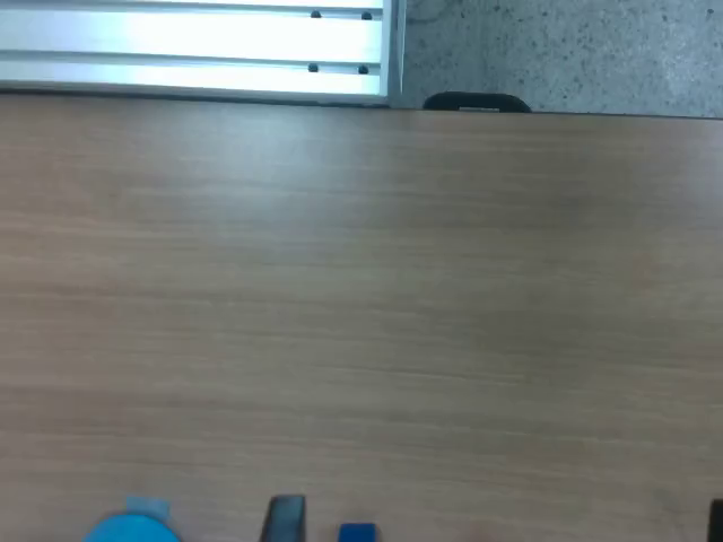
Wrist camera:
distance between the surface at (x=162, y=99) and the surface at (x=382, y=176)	6 inches
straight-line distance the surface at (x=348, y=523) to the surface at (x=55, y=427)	9 inches
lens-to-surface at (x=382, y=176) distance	19 inches
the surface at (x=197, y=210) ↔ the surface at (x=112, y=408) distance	6 inches
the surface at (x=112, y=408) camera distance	20 inches
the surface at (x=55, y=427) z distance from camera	20 inches
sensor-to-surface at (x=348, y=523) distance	20 inches
